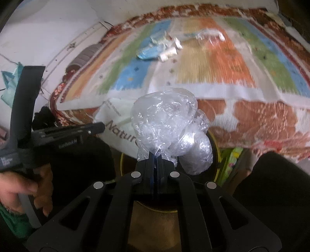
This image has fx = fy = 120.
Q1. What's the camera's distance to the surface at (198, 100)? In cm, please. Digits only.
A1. 25.5

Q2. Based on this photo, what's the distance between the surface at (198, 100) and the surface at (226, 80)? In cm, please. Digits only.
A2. 9.3

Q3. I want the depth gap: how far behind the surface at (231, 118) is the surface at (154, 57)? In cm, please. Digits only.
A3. 15.2

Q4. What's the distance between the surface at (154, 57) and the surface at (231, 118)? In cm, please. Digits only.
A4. 32.7

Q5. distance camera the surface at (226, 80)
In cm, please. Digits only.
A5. 24.0

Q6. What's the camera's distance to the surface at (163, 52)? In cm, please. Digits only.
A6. 35.2

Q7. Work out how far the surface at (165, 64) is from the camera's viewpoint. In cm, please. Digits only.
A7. 34.9

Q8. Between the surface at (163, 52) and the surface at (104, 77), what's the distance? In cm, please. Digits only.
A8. 28.0

